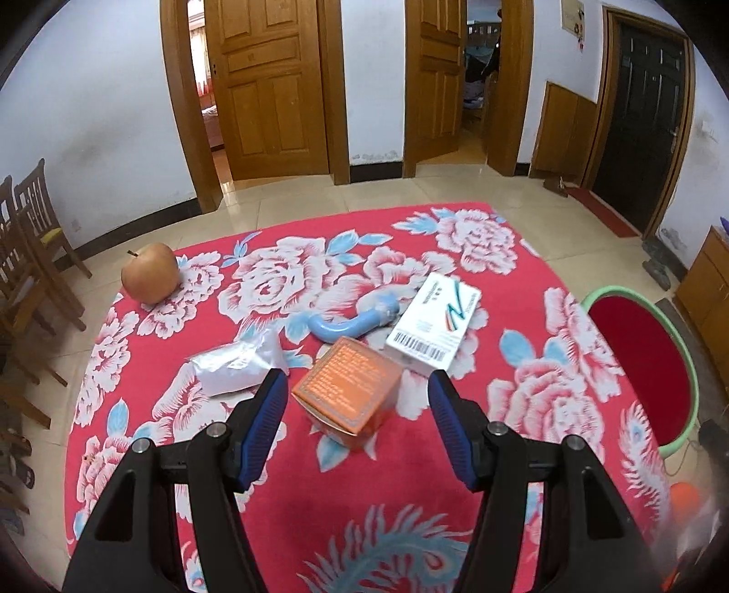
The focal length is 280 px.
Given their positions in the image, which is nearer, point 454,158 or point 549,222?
point 549,222

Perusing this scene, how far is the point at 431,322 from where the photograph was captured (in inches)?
8.08

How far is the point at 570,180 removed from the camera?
1.919m

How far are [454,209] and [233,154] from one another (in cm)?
196.7

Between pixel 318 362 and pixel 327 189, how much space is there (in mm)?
1661

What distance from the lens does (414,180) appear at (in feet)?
5.636

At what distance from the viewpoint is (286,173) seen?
1808 mm

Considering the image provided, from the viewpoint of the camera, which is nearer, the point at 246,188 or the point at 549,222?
the point at 549,222

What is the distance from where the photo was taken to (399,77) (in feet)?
4.005

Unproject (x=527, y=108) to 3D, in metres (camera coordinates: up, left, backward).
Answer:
(1.432, -1.238, -1.431)

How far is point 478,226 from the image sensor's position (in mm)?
334

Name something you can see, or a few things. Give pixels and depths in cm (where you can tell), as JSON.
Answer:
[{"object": "orange box", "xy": [349, 390], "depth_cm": 14.4}, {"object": "crumpled clear plastic bag", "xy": [237, 367]}, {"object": "blue curved tube", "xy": [355, 323], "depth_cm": 21.3}, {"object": "apple", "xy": [149, 273], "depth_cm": 22.6}, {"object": "red flowered tablecloth", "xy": [274, 456]}]

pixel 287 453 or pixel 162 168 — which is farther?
pixel 162 168

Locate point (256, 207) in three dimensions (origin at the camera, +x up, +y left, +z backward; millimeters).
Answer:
(569, 632, -1541)

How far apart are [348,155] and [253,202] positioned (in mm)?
660

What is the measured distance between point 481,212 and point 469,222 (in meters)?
0.040

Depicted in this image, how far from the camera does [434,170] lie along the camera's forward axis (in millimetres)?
1840

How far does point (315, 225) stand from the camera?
34.0 centimetres
